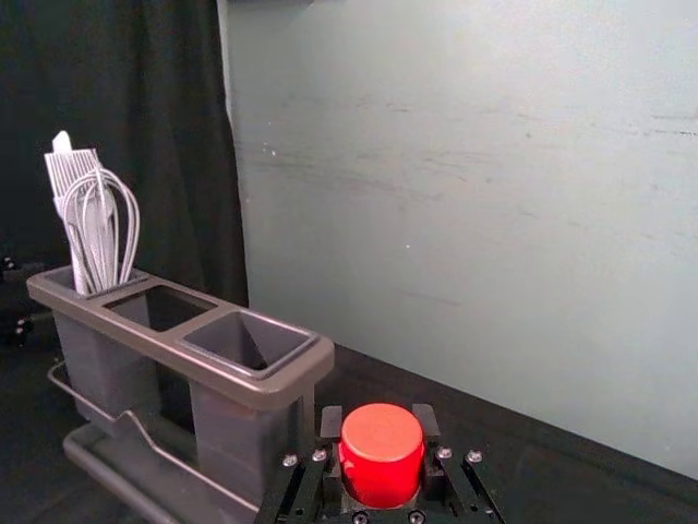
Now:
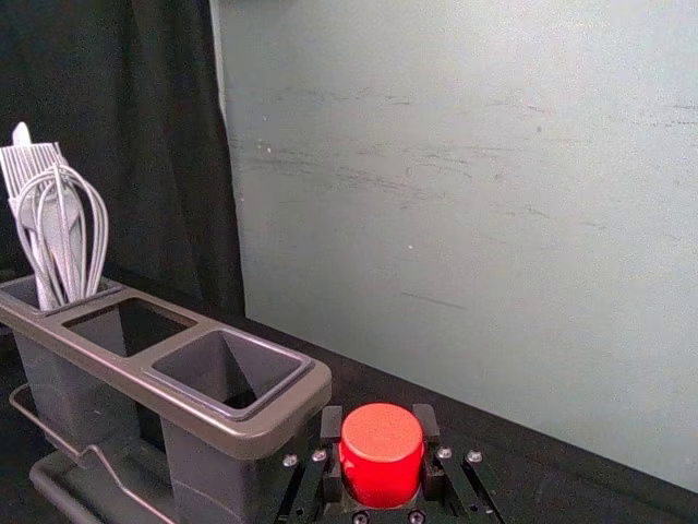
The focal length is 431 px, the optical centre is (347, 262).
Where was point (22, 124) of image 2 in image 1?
[63, 133]
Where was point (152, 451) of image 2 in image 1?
[170, 426]
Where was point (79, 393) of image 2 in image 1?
[111, 368]
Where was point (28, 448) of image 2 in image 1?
[59, 424]
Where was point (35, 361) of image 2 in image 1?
[73, 341]
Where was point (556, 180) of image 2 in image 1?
[545, 184]
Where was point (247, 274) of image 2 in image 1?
[250, 272]
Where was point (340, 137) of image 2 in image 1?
[342, 141]
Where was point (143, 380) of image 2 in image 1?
[177, 350]
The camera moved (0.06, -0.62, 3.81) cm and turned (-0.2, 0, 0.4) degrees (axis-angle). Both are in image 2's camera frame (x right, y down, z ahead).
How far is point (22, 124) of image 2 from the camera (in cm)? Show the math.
Match in image 1: (63, 133)
Lens distortion: small
Without the rotation = (63, 133) rotated by (0.2, 0, -0.4) degrees = (62, 133)
Parallax in x = 62 - 22 = 40 px
Pixels from centre = 62 - 347 = -285 px
Depth = (focal length × move right - pixels from centre × move ahead) / parallax = (431 × 0.06 - (-285) × 3.81) / 40 = (25.86 - (-1085.85)) / 40 = 1111.71 / 40 = 27.8 cm
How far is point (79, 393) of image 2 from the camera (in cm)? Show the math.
Match in image 1: (111, 368)
Lens distortion: small
Without the rotation = (111, 368) rotated by (0.2, 0, -0.4) degrees = (112, 368)
Parallax in x = 112 - 79 = 33 px
Pixels from centre = 112 - 347 = -235 px
Depth = (focal length × move right - pixels from centre × move ahead) / parallax = (431 × 0.06 - (-235) × 3.81) / 33 = (25.86 - (-895.35)) / 33 = 921.21 / 33 = 27.9 cm
